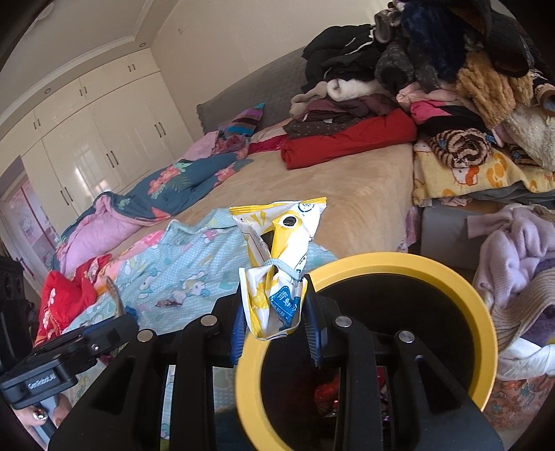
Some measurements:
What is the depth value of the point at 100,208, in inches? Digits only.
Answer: 42.1
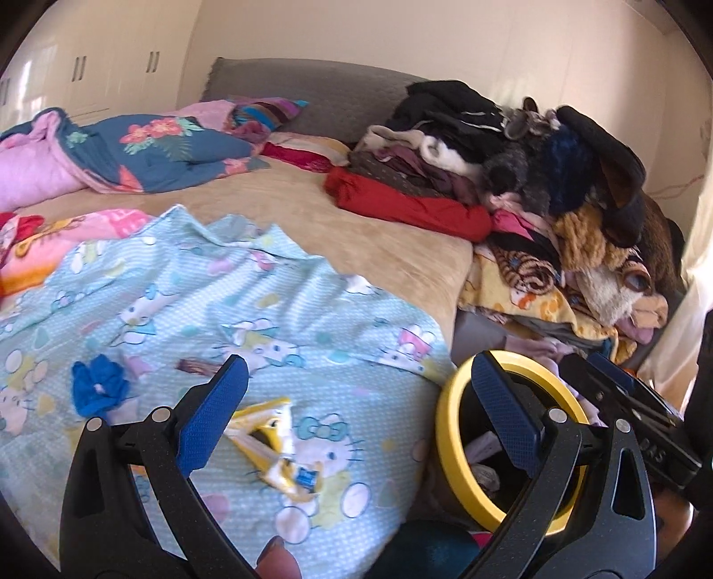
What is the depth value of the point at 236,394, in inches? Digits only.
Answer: 3.8
